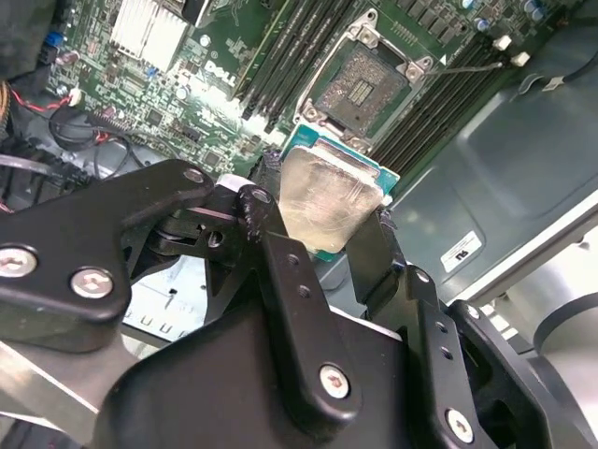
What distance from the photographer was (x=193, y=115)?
0.311 meters

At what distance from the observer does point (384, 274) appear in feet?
0.416

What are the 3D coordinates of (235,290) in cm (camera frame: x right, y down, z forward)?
(-1.5, 1.7, 9.4)

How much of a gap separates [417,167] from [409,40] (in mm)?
108

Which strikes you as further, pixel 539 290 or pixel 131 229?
pixel 539 290

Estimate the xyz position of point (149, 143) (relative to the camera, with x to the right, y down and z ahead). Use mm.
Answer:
(-131, -70, 327)

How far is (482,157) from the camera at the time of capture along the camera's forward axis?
282mm

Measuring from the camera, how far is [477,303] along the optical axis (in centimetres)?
22.1

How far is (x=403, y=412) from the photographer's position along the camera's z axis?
0.072 m

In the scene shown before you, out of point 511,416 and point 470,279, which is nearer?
point 511,416

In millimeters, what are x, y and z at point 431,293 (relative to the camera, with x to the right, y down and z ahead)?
(41, 22, 114)

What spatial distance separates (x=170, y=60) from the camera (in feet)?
0.907

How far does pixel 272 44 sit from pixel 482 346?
252mm

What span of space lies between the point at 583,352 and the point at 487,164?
0.183m

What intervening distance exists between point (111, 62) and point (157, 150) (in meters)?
0.077

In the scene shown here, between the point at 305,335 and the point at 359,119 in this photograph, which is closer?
the point at 305,335

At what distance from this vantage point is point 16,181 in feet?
0.874

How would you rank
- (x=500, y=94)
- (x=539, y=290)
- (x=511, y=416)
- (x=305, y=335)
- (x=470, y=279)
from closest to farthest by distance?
(x=305, y=335) → (x=511, y=416) → (x=470, y=279) → (x=500, y=94) → (x=539, y=290)

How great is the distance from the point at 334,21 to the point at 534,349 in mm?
349

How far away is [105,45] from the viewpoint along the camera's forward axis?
28.0 cm

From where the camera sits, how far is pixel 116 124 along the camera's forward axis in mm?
315

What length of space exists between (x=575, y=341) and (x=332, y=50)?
0.316 m

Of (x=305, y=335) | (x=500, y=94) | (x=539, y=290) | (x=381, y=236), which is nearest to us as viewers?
(x=305, y=335)
